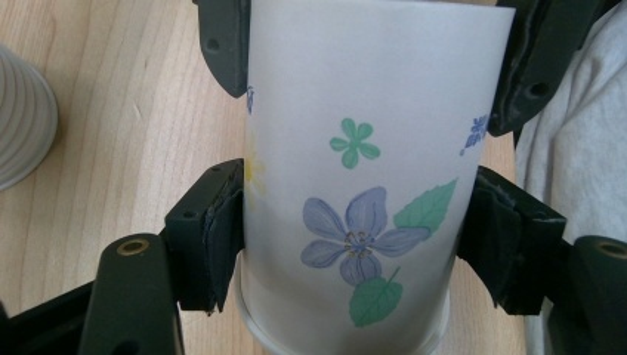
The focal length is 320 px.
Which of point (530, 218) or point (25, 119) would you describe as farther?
point (25, 119)

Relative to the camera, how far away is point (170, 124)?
0.161 meters

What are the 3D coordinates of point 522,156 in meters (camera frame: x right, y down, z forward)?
(0.130, -0.013, 0.198)

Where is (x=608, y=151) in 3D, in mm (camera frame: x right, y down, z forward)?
(152, -13, 164)

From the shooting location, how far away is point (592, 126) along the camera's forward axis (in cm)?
17.0

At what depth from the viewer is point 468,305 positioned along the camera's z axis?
165 mm

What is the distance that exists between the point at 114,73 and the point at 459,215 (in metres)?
0.175

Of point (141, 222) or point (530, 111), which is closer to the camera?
point (530, 111)

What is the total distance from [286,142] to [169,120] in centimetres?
12.9

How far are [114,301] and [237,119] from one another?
0.132m

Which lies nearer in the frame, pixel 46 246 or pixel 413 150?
pixel 413 150

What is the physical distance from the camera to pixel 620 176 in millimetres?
158

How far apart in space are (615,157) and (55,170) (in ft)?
0.903

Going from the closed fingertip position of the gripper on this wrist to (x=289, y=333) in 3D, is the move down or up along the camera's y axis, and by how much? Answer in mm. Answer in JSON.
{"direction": "down", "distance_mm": 25}

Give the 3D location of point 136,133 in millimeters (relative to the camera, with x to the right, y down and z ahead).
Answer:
(-87, -22, 158)

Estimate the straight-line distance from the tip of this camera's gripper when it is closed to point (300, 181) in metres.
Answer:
0.061

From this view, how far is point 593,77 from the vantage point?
0.179 metres

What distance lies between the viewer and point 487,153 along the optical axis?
7.22 inches

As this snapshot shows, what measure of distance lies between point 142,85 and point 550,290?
0.181m

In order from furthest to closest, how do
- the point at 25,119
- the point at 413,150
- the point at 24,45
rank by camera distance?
1. the point at 24,45
2. the point at 25,119
3. the point at 413,150

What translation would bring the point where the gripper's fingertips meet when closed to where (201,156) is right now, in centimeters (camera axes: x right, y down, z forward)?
(-6.5, -1.8, 4.7)

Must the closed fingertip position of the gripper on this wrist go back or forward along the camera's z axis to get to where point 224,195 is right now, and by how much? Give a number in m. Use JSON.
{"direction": "back", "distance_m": 0.045}

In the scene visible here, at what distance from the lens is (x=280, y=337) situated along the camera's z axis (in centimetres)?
7.0

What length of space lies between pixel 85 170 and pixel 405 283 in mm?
157

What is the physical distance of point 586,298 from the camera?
4.7 centimetres

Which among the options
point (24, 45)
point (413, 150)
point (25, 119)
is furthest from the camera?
point (24, 45)

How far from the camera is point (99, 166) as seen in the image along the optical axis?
153mm
